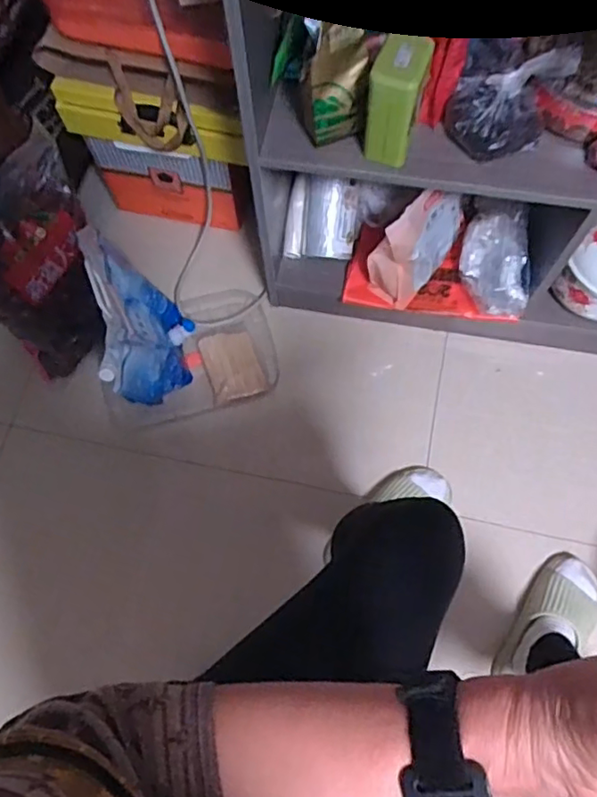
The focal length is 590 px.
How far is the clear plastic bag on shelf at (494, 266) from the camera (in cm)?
102.0
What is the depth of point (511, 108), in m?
0.69
